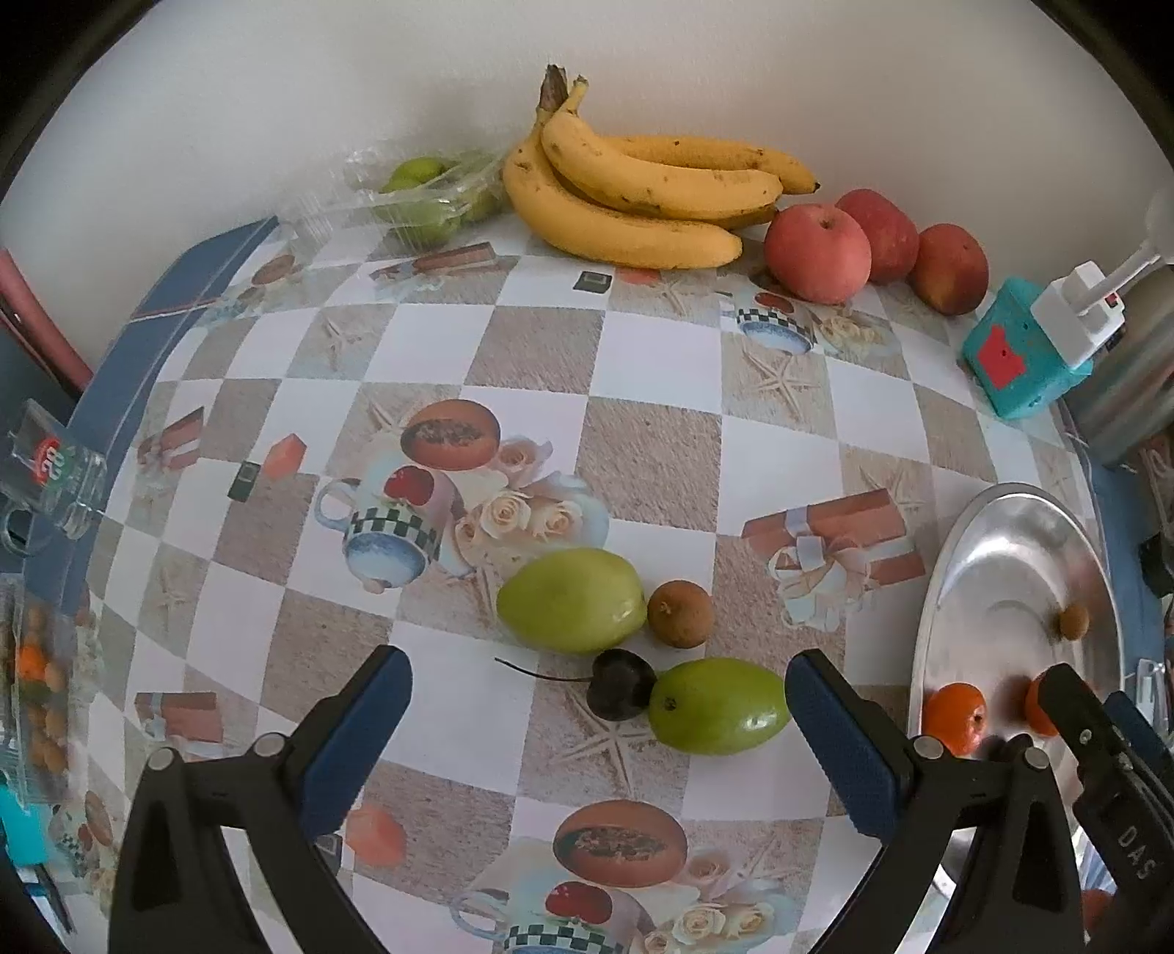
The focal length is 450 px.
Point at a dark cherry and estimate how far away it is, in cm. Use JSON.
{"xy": [623, 685], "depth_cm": 15.4}
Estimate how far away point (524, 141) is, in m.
0.230
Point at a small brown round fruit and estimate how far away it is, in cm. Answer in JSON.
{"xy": [679, 613], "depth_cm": 15.9}
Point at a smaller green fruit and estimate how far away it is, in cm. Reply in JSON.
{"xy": [718, 705], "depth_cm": 13.7}
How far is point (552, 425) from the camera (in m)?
0.213
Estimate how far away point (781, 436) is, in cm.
21.1
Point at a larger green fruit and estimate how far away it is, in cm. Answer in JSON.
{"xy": [571, 600], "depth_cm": 15.0}
